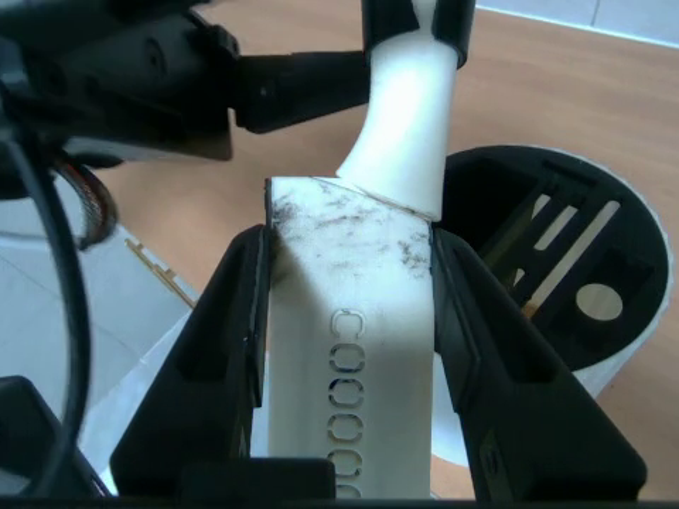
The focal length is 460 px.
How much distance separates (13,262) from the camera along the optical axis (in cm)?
105.6

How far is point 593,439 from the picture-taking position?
72 millimetres

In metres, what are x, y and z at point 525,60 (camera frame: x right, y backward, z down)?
(0.250, -0.635, -0.264)

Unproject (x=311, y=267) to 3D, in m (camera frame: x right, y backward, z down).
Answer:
(-0.008, -0.122, 0.003)

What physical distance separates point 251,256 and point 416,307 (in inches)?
1.77

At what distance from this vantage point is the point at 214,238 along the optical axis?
55.6cm

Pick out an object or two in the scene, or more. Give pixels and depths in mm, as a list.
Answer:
- spatula [409,113]: 125 mm

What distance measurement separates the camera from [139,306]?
1316 mm

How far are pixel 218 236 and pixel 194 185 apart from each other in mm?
106

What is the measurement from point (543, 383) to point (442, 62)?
0.09 meters

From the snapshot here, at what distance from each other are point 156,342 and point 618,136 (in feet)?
4.37

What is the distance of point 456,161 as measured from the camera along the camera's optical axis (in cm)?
27.7

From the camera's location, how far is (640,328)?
0.21m

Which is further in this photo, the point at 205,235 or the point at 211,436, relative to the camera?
the point at 205,235

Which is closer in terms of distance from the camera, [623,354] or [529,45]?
[623,354]

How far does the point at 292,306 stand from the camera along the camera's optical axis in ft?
0.40

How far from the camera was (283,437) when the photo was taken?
120 mm

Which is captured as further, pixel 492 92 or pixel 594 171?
pixel 492 92
